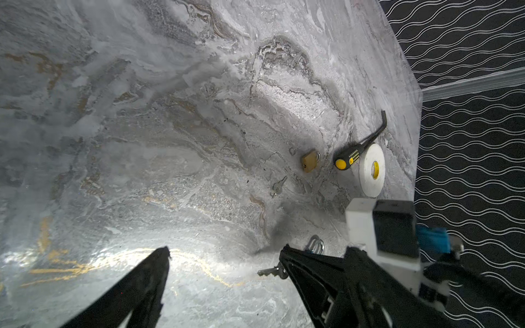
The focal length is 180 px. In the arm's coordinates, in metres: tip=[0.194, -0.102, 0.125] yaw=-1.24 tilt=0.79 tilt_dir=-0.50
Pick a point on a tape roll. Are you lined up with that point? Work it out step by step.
Tape roll: at (372, 171)
Going straight down, the gripper lands at: (187, 210)
Gap right in the picture ≈ 0.435 m
Gap up in the picture ≈ 0.020 m
Picture right, in the arm's axes = (cos(yaw), sin(yaw)) = (cos(-1.24), sin(-1.24)) = (0.325, -0.946)
Picture up, in the arm's axes = (-sin(yaw), cos(yaw)) = (0.946, 0.325)
Move = gap right · picture right + gap up · picture up = 0.435 · (0.325, -0.946) + 0.020 · (0.946, 0.325) = (0.160, -0.405) m
Target = tip + move = (0.194, -0.102) + (0.160, -0.405) = (0.354, -0.507) m
Distance to move = √(0.160² + (-0.405)²) = 0.435 m
Lined up (within 0.02 m)? 0.435 ≥ 0.02, so no
